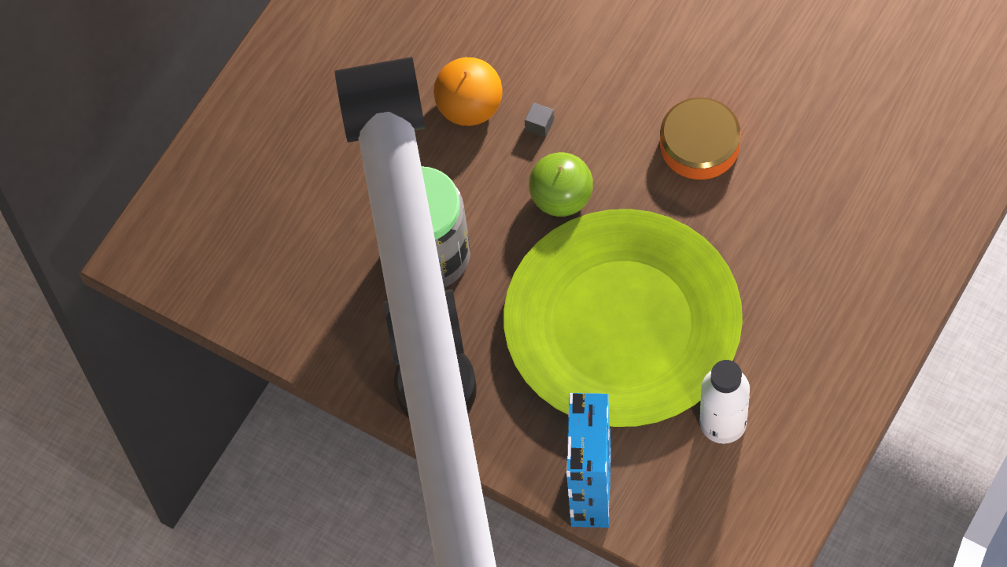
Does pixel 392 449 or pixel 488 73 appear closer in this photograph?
pixel 488 73

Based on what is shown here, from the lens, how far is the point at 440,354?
2.155 m

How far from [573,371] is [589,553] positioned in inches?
33.93

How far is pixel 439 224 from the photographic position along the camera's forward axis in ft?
8.529

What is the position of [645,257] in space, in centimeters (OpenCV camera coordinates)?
(14.9, -2.8, 270.5)

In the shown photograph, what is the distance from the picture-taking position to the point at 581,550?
3.474 metres

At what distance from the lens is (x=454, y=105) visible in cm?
273.8

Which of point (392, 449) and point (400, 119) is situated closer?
point (400, 119)

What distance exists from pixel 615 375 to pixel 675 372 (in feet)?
0.201

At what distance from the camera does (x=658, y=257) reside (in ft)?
8.865

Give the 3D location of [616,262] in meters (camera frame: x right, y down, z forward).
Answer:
(0.118, -0.022, 2.706)

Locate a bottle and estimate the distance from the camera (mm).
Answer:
[724,402], 2533 mm

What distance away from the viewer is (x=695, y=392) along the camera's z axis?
2624 mm

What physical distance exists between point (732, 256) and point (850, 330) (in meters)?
0.147

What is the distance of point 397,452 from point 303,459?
0.130 meters

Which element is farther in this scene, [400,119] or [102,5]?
[102,5]

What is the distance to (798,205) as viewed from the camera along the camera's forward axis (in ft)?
8.948

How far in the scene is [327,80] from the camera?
111.10 inches

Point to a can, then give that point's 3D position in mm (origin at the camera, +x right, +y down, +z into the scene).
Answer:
[699, 138], at (207, -152, 2728)
